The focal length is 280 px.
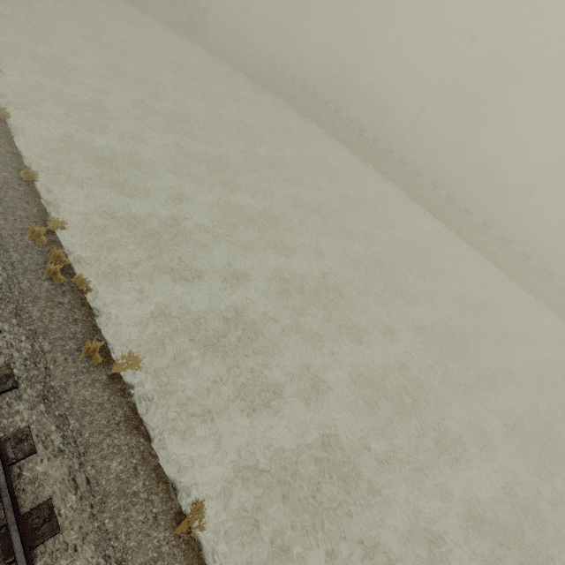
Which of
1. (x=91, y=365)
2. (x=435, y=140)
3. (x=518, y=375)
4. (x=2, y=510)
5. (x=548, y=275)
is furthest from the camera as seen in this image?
(x=435, y=140)

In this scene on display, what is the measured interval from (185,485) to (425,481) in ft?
24.7

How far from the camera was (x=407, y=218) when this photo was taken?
75.6 feet

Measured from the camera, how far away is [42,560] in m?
4.52

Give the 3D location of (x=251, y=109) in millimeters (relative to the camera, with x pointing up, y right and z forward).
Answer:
(15774, -2850, 25688)

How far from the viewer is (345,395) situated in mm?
10211

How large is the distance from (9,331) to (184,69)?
2804cm

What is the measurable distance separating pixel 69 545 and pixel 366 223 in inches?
769

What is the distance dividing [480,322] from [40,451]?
19989mm

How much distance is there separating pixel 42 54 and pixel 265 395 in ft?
80.2

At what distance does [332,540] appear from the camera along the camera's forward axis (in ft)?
23.7

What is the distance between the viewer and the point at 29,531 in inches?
182

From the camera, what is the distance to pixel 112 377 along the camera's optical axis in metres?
6.97

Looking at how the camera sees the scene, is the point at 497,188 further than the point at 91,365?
Yes

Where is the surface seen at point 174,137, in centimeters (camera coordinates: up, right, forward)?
(899, -669, 1748)

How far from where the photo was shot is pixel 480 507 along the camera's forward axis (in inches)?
364

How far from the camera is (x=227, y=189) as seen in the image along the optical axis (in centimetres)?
1598

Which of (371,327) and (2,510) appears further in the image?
(371,327)

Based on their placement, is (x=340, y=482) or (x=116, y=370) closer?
(x=116, y=370)

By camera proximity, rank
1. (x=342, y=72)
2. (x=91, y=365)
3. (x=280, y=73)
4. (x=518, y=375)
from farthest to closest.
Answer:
(x=342, y=72), (x=280, y=73), (x=518, y=375), (x=91, y=365)
